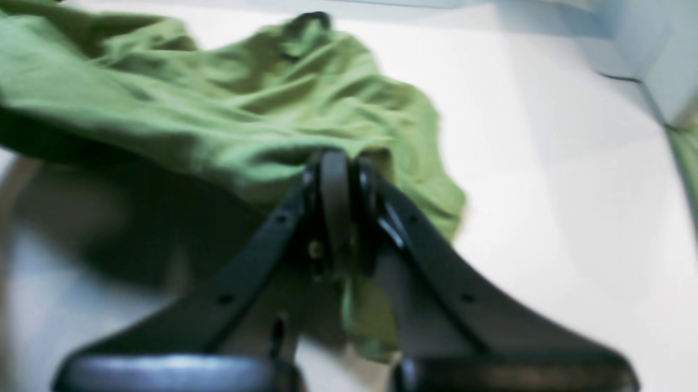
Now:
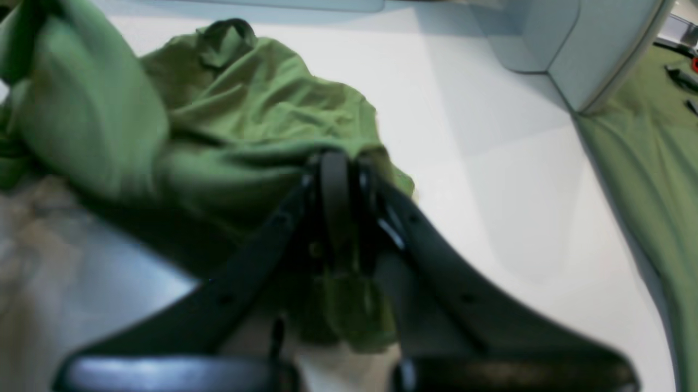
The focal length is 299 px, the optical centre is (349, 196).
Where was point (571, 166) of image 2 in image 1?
[658, 182]
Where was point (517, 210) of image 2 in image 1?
[595, 220]
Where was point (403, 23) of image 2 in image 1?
[487, 22]
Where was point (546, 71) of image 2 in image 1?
[640, 79]
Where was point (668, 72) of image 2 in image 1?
out of view
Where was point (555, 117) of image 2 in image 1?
[645, 128]
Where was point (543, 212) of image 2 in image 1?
[624, 226]
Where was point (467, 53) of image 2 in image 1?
[550, 53]
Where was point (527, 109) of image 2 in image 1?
[613, 118]
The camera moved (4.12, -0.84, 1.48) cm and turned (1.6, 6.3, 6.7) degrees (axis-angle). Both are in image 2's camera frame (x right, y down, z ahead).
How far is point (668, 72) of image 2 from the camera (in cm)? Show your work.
In image 1: out of view, so can't triangulate
Depth by eye ~ 46.6 cm
